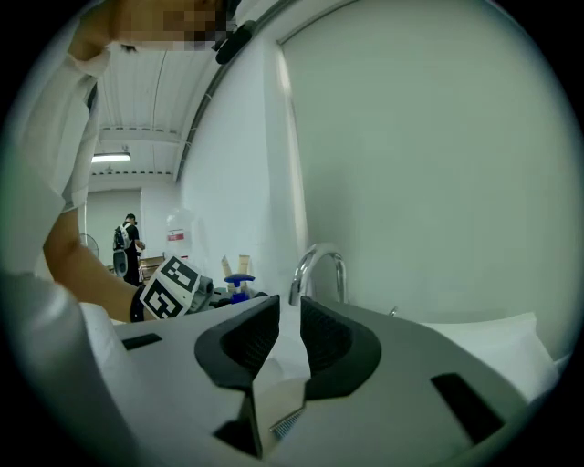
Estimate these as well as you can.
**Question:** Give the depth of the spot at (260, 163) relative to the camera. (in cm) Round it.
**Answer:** roughly 50cm

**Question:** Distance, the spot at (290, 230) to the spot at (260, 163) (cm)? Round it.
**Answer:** roughly 29cm

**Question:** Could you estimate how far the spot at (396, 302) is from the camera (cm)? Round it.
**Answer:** roughly 35cm

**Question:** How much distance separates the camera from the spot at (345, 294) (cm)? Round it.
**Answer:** roughly 26cm

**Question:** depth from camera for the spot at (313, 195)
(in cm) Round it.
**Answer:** roughly 53cm

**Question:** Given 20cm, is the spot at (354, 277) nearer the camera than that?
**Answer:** no

